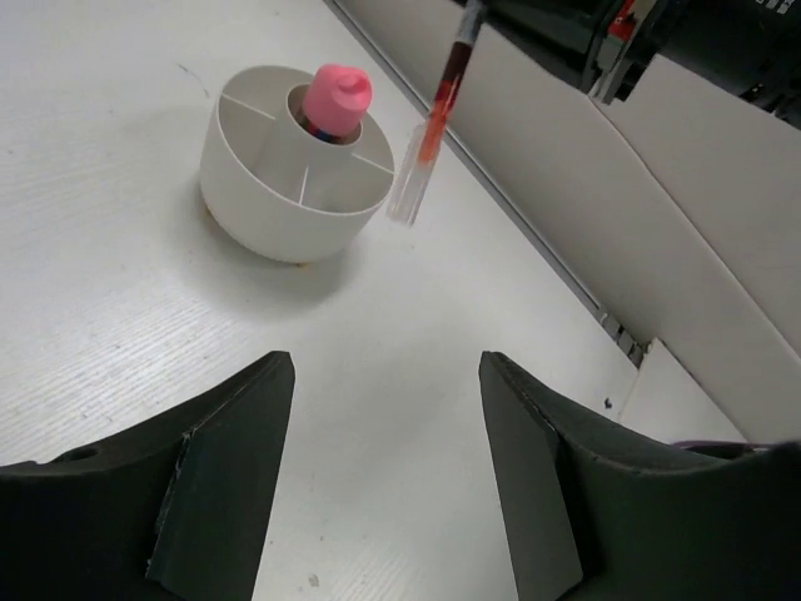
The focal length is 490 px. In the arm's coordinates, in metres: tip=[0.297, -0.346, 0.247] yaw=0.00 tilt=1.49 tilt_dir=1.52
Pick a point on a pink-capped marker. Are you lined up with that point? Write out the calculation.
Pink-capped marker: pixel (338, 99)
Where the gripper would land if it went straight down: (221, 504)
Offset right in the picture ≈ -0.001 m
Offset up in the picture ≈ 0.233 m
Picture right, in the arm's axes = (cos(yaw), sin(yaw)) = (cos(0.00), sin(0.00)) = (1.000, 0.000)
Picture up, in the arm's axes = (-sin(yaw), cos(yaw)) = (0.000, 1.000)
Move = offset right × picture right + offset up × picture up = -0.001 × (1.000, 0.000) + 0.233 × (0.000, 1.000) = (-0.001, 0.233) m
Goal = tip + move = (0.297, -0.346) + (-0.001, 0.233) = (0.296, -0.113) m
Length of the move = √((-0.001)² + 0.233²) = 0.233 m
Lined up (within 0.02 m)? 0.233 ≥ 0.02, so no
